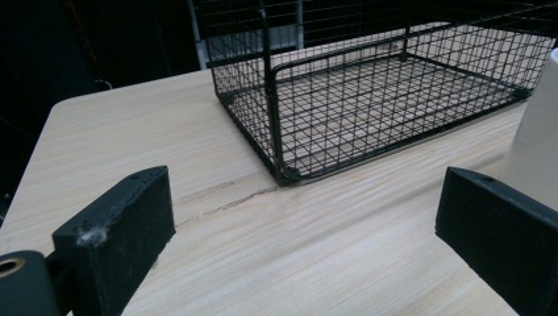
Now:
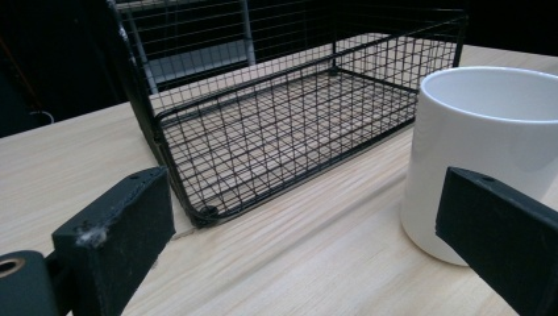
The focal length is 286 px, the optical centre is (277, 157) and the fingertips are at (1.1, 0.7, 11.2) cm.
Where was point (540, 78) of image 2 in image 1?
out of view
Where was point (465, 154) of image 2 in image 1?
out of view
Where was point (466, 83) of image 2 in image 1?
out of view
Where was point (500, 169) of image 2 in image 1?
out of view
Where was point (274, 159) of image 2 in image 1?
[351, 132]
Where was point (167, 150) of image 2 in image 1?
[276, 103]
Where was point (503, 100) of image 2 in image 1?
out of view
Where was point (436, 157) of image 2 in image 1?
out of view
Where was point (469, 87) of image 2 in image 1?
out of view
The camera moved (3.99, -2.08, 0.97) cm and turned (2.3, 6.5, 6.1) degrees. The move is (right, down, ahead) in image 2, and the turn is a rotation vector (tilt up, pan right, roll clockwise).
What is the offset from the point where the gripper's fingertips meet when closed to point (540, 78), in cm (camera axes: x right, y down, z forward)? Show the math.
Match in image 1: out of view, so can't triangulate
Estimated depth ≈ 15.2 cm
Right of the camera ≈ 14.1 cm
Down from the camera ≈ -4.3 cm
From the fingertips = (right, down, depth) − fingertips = (14.1, -4.3, 15.2) − (1.1, 0.7, 11.2) = (13.0, -5.0, 4.0) cm
If I closed now, would that point be between the fingertips? no
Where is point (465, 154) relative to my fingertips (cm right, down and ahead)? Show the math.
Match in image 1: out of view, so can't triangulate
Estimated depth ≈ 13.0 cm
Right of the camera ≈ 8.7 cm
Down from the camera ≈ -0.1 cm
From the fingertips = (right, down, depth) − fingertips = (8.7, -0.1, 13.0) − (1.1, 0.7, 11.2) = (7.6, -0.8, 1.8) cm
If I closed now, would that point be between the fingertips? no
